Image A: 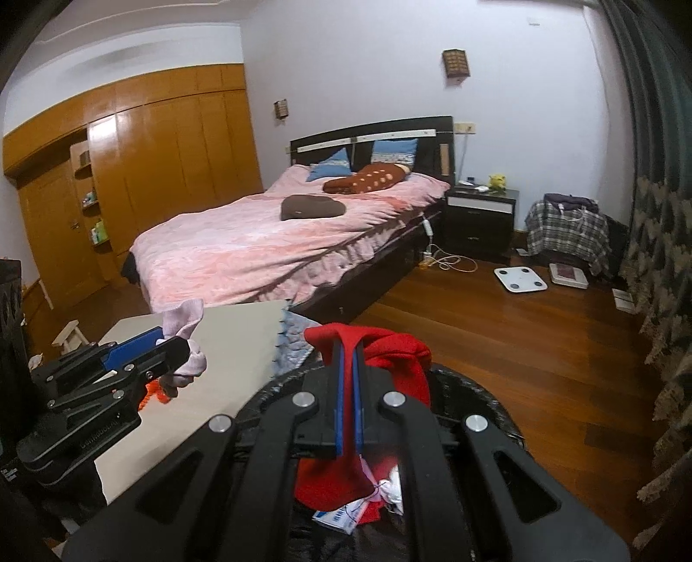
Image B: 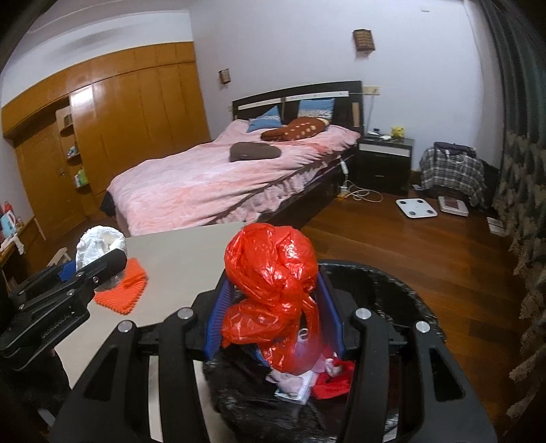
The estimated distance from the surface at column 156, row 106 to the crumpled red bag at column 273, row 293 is 363cm.
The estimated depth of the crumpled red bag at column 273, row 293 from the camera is 9cm.
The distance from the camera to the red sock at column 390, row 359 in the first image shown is 13cm.
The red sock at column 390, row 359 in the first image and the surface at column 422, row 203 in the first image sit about 164cm from each other.
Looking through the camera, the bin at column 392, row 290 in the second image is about 31cm away.
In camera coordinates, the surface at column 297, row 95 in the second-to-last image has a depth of 245cm.
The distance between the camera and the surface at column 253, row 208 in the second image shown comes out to 105cm.
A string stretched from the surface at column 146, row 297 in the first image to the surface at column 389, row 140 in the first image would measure 229cm.
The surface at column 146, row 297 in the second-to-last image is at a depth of 150cm.
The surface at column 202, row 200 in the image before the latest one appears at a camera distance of 294cm.
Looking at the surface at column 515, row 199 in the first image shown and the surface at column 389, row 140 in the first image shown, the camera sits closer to the surface at column 515, row 199 in the first image shown.
